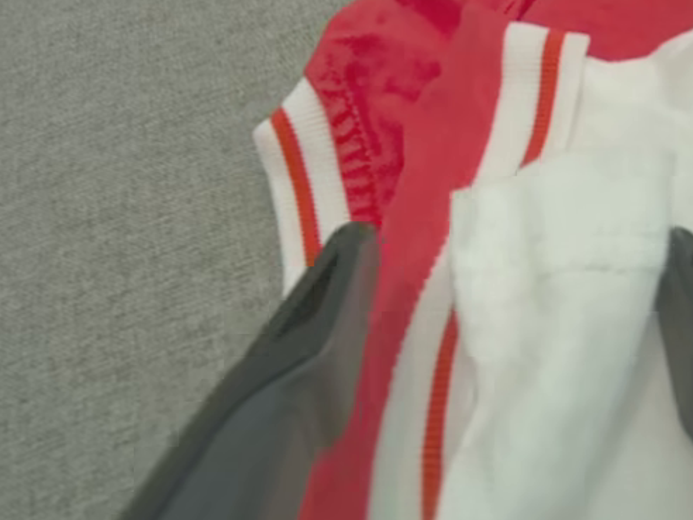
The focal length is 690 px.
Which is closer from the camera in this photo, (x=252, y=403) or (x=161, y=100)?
(x=252, y=403)

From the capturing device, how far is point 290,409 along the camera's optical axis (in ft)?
0.26

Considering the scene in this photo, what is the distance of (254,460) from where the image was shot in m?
0.07

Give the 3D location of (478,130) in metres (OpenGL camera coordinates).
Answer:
(0.025, 0.025, -0.127)

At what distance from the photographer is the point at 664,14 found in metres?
0.12

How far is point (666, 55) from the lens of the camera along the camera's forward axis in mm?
118

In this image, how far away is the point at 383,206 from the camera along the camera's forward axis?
0.14 metres

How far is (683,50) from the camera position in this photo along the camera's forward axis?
11.6 centimetres

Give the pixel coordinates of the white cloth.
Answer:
[581,400]

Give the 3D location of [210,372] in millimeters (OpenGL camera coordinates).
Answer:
(-25, -21, -142)

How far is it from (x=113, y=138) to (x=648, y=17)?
0.13m

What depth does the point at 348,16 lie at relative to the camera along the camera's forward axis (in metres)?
0.15

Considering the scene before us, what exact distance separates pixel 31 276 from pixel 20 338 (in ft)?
0.05

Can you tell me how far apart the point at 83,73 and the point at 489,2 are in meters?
0.11

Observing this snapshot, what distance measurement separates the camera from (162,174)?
0.564ft

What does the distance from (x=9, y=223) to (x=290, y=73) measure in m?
0.07

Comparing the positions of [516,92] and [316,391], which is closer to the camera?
[316,391]

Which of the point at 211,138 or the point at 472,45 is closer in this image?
the point at 472,45
